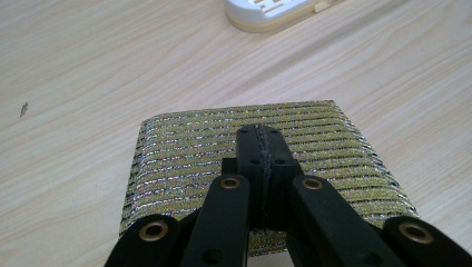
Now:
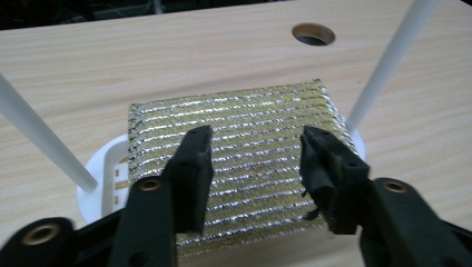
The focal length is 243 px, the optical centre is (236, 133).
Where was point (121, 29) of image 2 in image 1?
out of view
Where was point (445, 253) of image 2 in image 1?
on the gripper
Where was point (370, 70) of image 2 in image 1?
out of view
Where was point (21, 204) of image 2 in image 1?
[184, 33]
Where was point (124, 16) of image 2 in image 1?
out of view
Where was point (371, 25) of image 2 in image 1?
out of view
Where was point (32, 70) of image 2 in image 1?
out of view
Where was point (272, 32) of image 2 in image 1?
out of view
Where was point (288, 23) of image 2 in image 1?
out of view
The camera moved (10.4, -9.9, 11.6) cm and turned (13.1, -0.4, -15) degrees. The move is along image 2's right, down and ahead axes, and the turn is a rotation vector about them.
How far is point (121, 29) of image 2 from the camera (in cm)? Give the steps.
Same point in image 1: out of view, so can't triangulate
Estimated depth: about 27.3 cm
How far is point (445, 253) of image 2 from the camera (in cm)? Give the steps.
Same point in image 1: it moves with the camera, so can't triangulate
Estimated depth: about 4.8 cm
